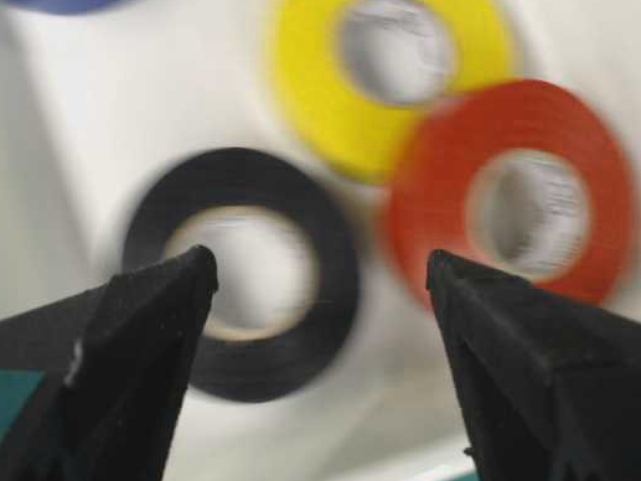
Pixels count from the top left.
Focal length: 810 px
Q1. Now determine: the surface at (93, 326) or the surface at (206, 140), which is farther from the camera?
A1. The surface at (206, 140)

Q2. Estimate the real-world distance between the surface at (120, 344) and the surface at (592, 463). In inches, please.
A2. ~2.3 inches

Q3. What is the depth separation between the surface at (120, 344) and the surface at (210, 83), the farther of the two? In inches, please.
A3. ~5.7 inches

